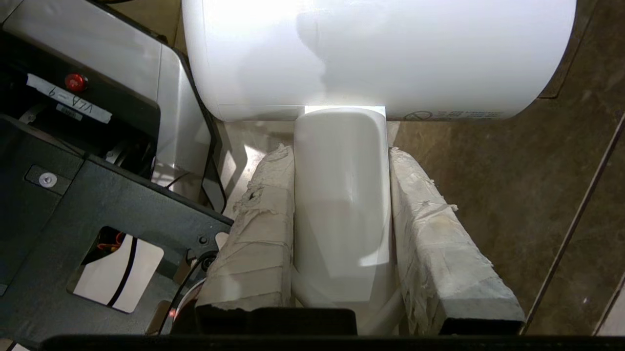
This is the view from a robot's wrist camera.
- Give the 3D distance separating the surface at <144, 104> and the surface at <374, 74>. A rough figure will do. Reply in plain English.
- Roughly 521 millimeters in a straight line.
- Compute the depth of the surface at <374, 74> in camera coordinates. A rough figure will do. Reply in plain English.
- About 104 millimeters from the camera.
- When you look at this photo, can you tell me which of the two, the surface at <511, 226> or the surface at <401, 65>, is positioned farther away from the camera that took it? Reply in plain English.
- The surface at <511, 226> sits farther back.
- Looking at this photo, what's the depth of the surface at <517, 226>? A rough figure will do. Reply in plain English.
- It's about 391 millimeters away.
